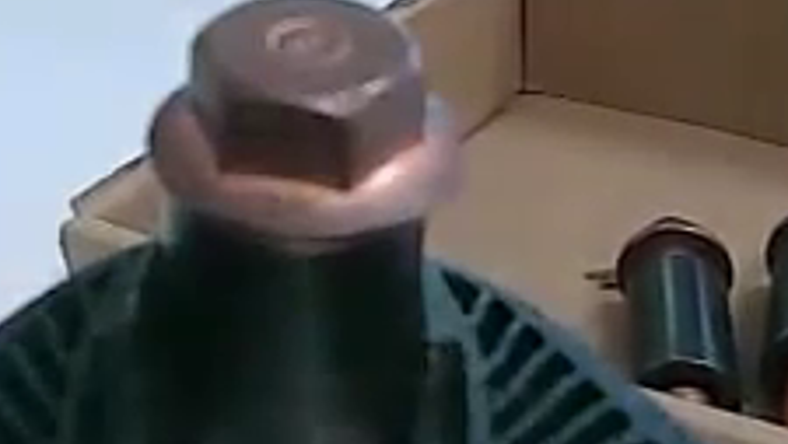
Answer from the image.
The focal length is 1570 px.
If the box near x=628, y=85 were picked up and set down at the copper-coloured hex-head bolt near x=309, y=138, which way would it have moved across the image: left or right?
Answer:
Left.
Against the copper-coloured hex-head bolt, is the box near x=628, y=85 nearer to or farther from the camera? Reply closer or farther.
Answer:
Farther.
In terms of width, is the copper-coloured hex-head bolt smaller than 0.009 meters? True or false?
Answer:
False.
